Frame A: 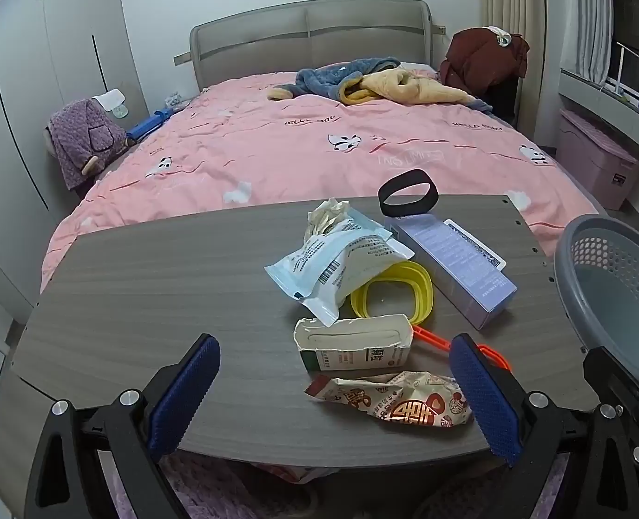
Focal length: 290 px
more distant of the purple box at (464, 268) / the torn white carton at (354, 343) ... purple box
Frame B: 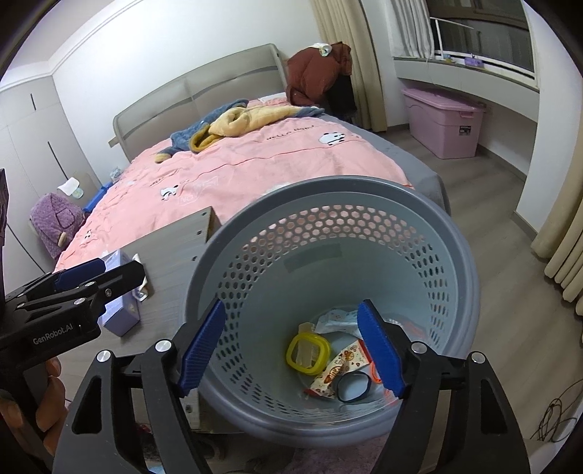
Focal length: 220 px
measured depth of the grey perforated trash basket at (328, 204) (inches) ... 10.8
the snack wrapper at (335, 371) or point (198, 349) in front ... point (198, 349)
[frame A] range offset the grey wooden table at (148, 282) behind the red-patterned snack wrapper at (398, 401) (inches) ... 5.4
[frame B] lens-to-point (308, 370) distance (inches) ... 12.3
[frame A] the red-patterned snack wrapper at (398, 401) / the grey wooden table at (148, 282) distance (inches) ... 12.2
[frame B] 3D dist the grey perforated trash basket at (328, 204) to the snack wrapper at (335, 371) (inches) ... 9.7
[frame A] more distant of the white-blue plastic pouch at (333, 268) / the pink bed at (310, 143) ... pink bed
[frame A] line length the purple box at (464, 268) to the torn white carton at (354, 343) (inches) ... 4.7
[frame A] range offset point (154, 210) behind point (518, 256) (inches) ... 12.5
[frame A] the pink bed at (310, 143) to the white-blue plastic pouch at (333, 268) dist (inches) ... 21.2
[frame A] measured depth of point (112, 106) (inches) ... 54.6
